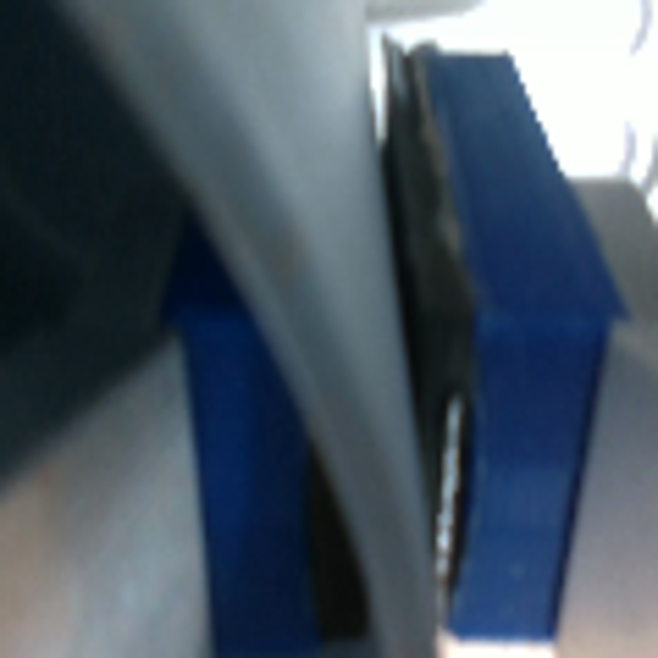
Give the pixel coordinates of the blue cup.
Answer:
(522, 340)

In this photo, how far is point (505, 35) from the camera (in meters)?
0.241

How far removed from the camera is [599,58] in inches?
9.70

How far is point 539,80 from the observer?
0.247m

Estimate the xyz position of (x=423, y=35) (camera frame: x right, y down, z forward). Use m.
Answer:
(0.033, -0.076, 0.239)

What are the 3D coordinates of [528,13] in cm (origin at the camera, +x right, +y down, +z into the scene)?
(6.9, -8.2, 23.9)

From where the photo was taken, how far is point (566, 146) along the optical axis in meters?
0.255

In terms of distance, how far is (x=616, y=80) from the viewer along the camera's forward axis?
0.250 meters

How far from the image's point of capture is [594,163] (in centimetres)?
25.8

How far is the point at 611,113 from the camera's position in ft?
0.830

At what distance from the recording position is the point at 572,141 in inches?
10.03
